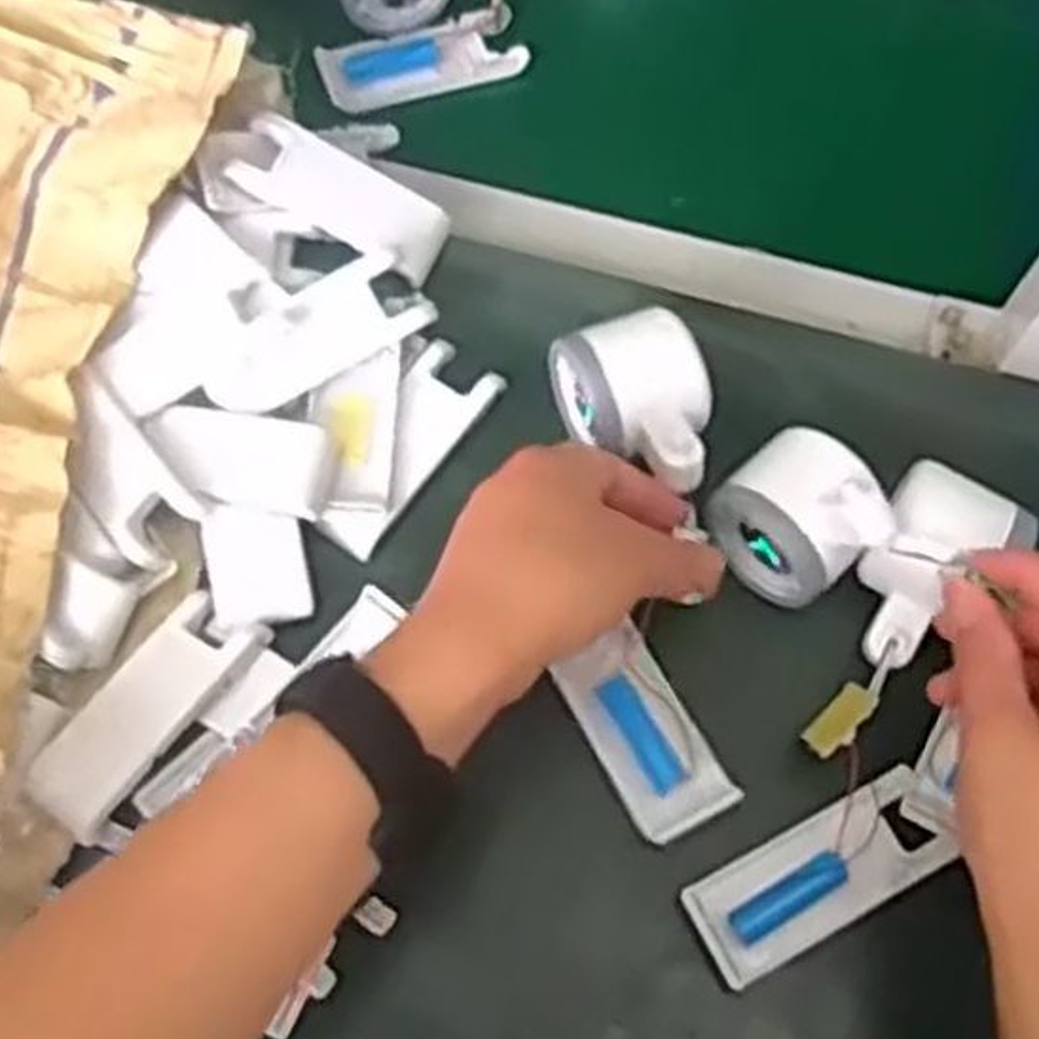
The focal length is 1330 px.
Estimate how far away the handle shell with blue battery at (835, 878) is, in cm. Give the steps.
Endpoints: (716, 971), (946, 830)
Actual size ~ 10.2 cm
Apparent size = sqrt((946 - 716)**2 + (971 - 830)**2) = 270 px
Distance = focal length * actual size / apparent size = 1330 * 10.2 / 270 = 50.2 cm
